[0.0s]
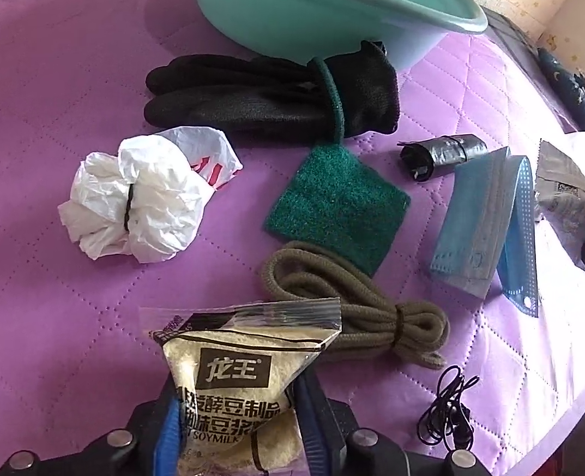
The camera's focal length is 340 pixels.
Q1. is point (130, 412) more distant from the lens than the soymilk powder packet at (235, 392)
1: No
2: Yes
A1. 2: Yes

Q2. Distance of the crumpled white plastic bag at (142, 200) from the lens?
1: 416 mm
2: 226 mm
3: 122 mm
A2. 3: 122 mm

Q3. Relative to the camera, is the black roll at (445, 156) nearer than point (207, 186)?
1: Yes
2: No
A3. 2: No

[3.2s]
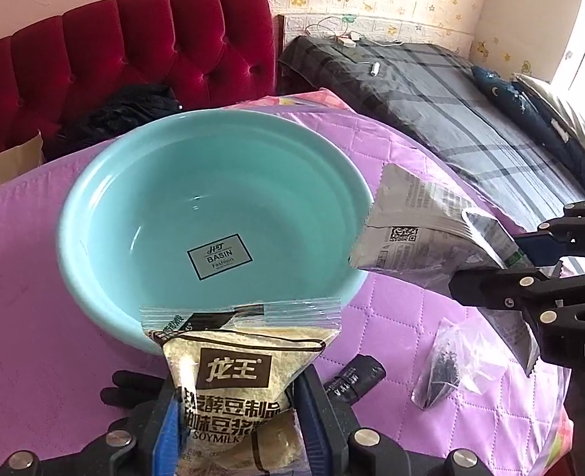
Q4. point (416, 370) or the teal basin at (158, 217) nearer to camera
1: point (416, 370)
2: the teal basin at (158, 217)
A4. 1: point (416, 370)

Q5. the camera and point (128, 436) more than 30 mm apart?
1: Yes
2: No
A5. 1: Yes

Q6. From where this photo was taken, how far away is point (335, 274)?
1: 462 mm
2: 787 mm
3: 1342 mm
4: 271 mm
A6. 4: 271 mm

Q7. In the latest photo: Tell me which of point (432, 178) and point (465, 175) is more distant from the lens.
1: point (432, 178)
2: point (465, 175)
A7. 2: point (465, 175)

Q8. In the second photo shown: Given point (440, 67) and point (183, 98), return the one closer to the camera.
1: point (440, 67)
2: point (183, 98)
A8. 2: point (183, 98)

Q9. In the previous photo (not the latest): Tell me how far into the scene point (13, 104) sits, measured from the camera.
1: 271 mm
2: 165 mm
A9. 2: 165 mm

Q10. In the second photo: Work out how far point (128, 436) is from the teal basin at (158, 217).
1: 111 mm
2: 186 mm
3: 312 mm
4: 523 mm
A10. 3: 312 mm

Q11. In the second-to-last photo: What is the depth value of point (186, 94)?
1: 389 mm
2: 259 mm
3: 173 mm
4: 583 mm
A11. 3: 173 mm

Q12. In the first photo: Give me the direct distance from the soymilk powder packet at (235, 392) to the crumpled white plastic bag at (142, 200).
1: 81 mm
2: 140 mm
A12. 1: 81 mm

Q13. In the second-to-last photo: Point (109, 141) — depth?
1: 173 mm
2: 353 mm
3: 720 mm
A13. 1: 173 mm

